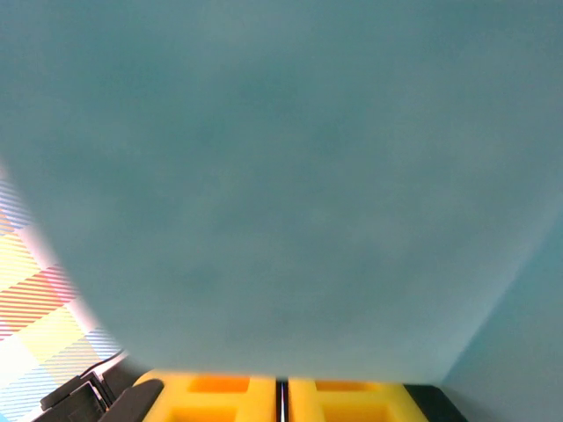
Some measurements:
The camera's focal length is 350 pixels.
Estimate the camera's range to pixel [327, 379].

0.066 m

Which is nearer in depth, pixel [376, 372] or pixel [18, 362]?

pixel [376, 372]

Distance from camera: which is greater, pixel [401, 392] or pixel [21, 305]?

pixel [21, 305]

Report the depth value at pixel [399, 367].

0.064 m

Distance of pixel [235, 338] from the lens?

0.073 m

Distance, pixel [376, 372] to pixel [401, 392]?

0.008 m

